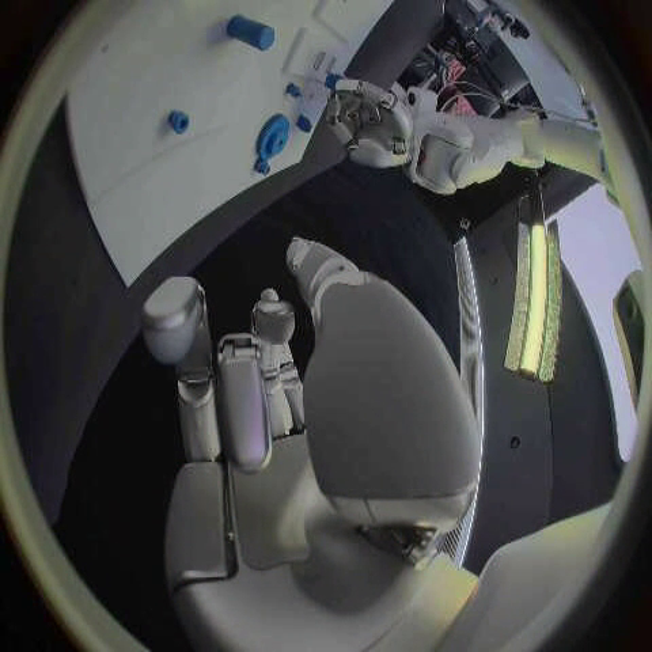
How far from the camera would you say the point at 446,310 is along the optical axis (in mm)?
1317

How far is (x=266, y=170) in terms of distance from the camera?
0.805ft

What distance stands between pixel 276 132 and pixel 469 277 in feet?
7.235

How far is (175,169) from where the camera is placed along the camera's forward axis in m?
0.120

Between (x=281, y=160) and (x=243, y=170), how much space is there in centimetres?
11.1

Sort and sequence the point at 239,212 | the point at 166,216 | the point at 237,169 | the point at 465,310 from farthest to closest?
the point at 465,310 → the point at 239,212 → the point at 237,169 → the point at 166,216

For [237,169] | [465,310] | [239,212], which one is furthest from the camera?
[465,310]

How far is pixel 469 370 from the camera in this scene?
3.832 feet

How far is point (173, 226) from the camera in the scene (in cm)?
16.9

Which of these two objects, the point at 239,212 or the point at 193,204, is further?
the point at 239,212

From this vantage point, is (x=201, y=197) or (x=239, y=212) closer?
(x=201, y=197)

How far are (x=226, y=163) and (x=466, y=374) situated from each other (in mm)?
1679

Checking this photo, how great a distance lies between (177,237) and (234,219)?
0.504ft

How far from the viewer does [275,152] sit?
0.749ft

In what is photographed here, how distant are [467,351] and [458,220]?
5.335 feet

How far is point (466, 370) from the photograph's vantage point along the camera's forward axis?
118.3 cm

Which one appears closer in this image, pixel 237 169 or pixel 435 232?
pixel 237 169

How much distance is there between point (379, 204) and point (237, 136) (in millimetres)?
1309

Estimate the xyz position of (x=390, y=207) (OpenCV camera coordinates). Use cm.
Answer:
(55.8, -76.8, 130.1)

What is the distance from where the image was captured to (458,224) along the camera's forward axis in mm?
1969

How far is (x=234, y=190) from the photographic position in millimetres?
244

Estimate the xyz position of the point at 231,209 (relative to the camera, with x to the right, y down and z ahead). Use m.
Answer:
(-0.167, -0.173, 0.292)

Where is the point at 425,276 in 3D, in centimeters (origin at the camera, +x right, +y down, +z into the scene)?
(81.2, -30.9, 127.1)
